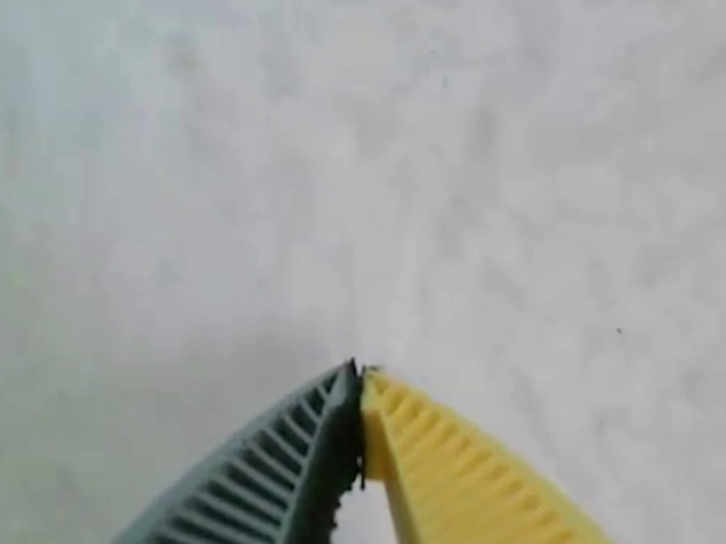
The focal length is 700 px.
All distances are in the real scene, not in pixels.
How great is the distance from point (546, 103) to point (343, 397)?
91 mm

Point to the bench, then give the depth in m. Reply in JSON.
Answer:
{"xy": [218, 116], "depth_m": 0.173}

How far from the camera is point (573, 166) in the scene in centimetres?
16.2

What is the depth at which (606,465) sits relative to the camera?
14.6 centimetres

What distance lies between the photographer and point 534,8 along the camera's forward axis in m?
0.173

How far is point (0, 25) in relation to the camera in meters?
0.185

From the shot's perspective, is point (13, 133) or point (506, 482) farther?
point (13, 133)

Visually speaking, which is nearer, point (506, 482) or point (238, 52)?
point (506, 482)

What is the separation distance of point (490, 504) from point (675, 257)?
0.088 m

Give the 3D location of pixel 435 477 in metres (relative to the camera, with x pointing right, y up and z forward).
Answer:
(0.010, -0.029, 0.099)

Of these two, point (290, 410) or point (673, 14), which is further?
point (673, 14)

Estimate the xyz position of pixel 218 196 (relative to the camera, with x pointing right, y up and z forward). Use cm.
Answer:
(-3.4, 1.8, 16.8)

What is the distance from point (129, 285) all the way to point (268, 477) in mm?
79

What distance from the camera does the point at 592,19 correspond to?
0.171m

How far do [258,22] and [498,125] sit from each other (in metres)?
0.066

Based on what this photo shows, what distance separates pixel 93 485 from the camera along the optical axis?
0.506 ft

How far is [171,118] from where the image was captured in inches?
6.86

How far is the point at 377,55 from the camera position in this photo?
0.174 metres
